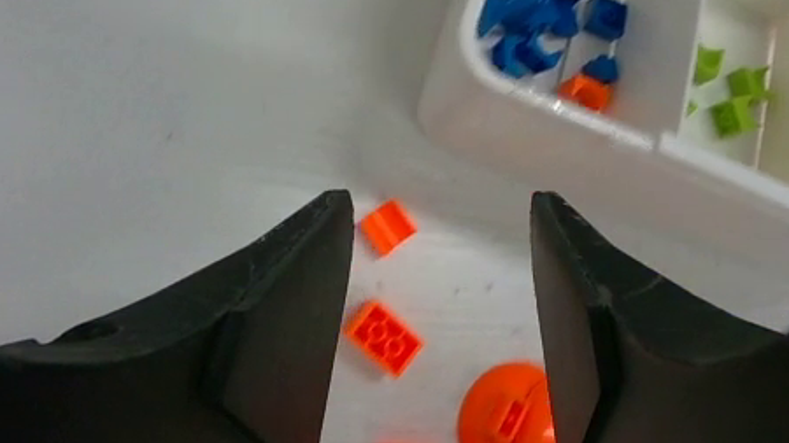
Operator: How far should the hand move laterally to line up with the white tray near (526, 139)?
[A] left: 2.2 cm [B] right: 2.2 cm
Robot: B
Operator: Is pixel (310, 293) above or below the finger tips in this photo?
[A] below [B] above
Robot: A
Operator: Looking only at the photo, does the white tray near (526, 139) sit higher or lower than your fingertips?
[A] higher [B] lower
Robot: A
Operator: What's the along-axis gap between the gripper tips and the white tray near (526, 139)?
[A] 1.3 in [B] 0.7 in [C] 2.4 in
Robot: C
